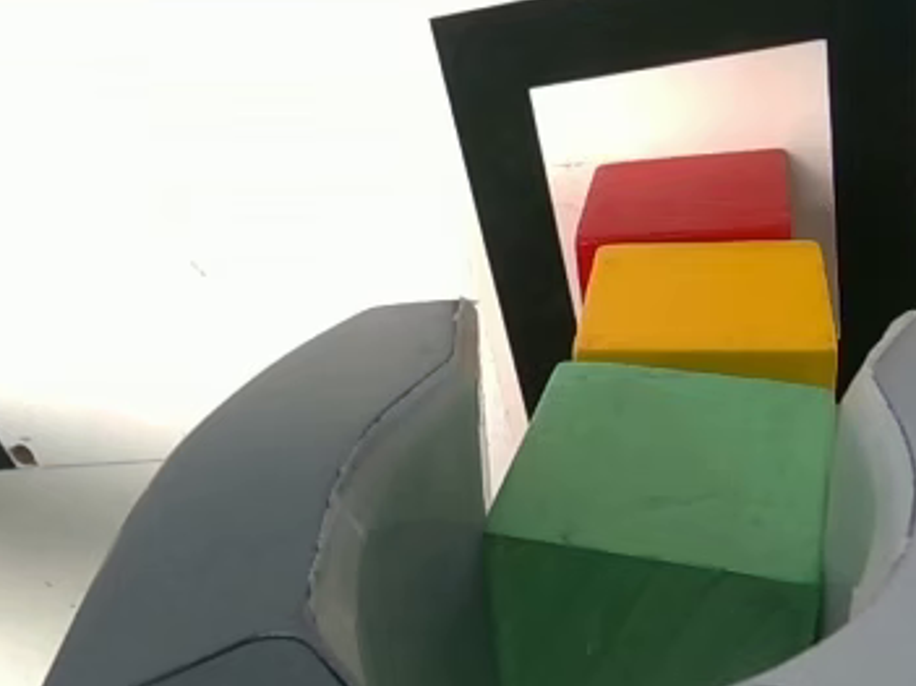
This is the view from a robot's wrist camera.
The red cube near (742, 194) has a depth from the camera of 19.8 centimeters.
